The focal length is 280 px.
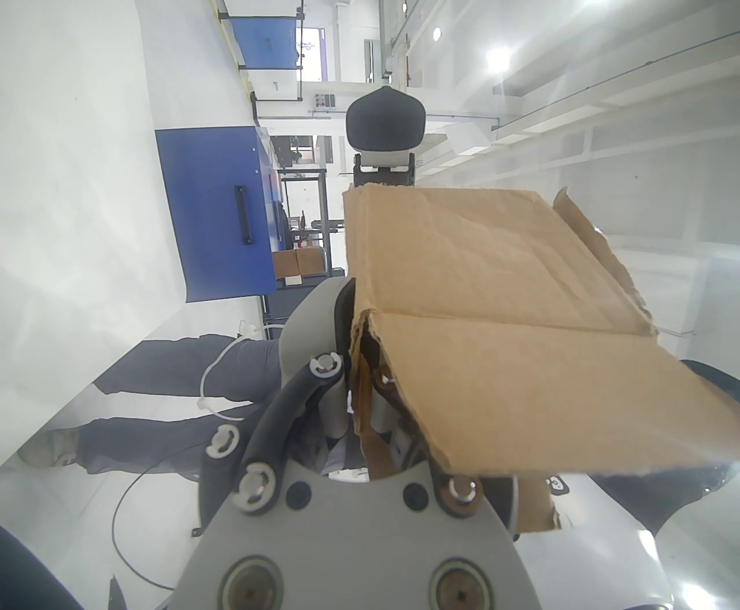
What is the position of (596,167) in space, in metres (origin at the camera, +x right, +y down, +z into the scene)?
(4.159, -2.408, 4.591)

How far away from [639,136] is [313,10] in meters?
6.338

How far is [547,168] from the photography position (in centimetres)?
555.6

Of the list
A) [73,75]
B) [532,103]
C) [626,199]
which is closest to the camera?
[73,75]

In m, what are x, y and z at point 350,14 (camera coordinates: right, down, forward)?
(-0.190, -6.137, 5.473)

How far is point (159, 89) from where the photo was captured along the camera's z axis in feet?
6.380

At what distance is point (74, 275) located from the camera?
1.003ft

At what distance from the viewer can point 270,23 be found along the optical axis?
379.6 centimetres

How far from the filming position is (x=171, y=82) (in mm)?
2159

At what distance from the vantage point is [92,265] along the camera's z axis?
336 millimetres

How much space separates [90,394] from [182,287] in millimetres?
908

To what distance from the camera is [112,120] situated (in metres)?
0.392

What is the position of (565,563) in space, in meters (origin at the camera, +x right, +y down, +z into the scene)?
(0.218, 0.274, 0.265)

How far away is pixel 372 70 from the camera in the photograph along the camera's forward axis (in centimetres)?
607.7

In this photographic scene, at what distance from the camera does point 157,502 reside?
1464 millimetres

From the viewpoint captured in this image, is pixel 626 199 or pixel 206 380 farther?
pixel 626 199

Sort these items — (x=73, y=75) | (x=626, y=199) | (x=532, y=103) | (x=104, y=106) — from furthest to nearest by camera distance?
(x=532, y=103) > (x=626, y=199) > (x=104, y=106) > (x=73, y=75)

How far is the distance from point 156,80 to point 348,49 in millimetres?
5715

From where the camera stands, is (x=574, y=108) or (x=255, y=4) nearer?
(x=255, y=4)

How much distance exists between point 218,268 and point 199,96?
338.5cm

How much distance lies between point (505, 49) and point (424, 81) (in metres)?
2.094

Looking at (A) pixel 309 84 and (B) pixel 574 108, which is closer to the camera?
(B) pixel 574 108

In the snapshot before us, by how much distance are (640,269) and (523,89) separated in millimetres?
4162
